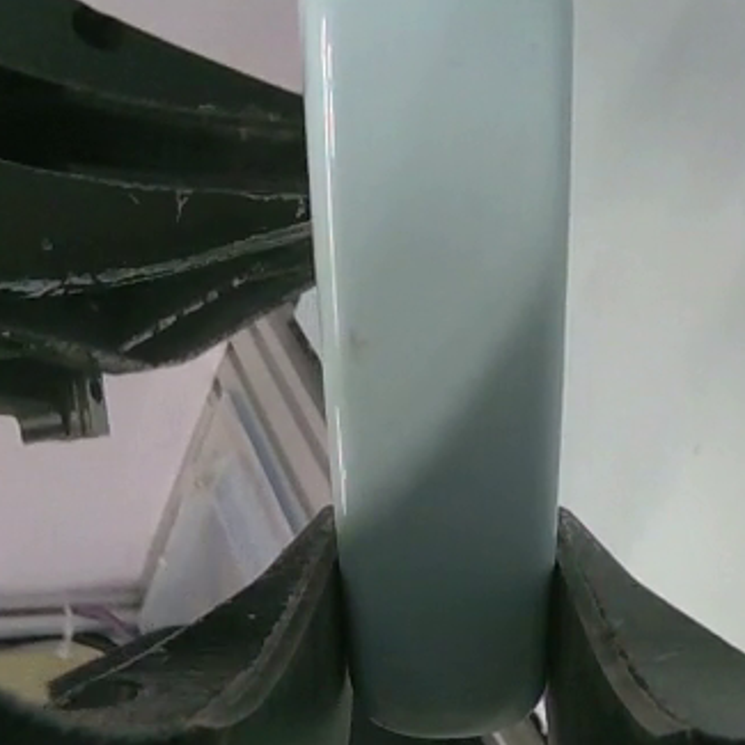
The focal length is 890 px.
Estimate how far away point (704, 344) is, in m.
0.29
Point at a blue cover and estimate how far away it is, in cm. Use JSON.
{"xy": [436, 278], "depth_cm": 10.9}
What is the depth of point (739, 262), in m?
0.28
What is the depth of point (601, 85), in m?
0.34
